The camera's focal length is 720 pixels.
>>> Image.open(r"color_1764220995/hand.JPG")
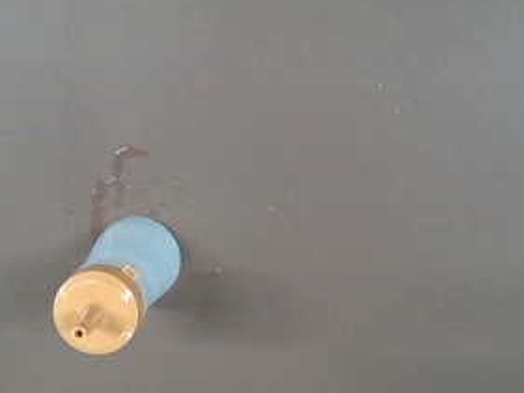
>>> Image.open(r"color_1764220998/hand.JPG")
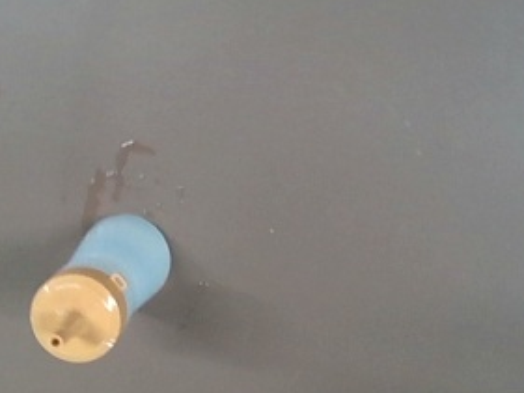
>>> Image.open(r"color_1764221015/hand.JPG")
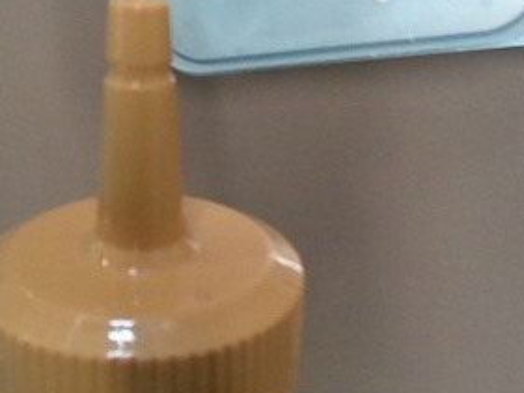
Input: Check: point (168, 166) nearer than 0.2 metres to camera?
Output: yes
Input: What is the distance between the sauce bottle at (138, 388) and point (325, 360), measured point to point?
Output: 0.274 metres
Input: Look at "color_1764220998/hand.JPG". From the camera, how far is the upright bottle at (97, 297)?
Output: 0.403 metres
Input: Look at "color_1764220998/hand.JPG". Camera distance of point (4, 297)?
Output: 0.567 metres
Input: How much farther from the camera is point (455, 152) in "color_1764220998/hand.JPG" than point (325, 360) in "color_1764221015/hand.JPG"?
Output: 0.202 metres
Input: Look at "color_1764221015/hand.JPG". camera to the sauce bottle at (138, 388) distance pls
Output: 0.086 metres
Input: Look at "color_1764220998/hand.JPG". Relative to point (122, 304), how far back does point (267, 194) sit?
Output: 0.144 metres
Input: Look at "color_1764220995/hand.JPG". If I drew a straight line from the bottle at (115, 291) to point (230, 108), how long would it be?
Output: 0.203 metres
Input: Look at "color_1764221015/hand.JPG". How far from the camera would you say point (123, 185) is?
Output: 0.098 metres
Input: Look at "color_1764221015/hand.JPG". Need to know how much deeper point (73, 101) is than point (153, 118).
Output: 0.244 metres
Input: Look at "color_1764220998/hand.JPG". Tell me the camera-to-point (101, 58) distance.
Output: 0.541 metres
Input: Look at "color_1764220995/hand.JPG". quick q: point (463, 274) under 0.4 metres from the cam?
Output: no
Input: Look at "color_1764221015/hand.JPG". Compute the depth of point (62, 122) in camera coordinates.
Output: 0.344 metres
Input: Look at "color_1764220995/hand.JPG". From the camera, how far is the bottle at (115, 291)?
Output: 0.428 metres
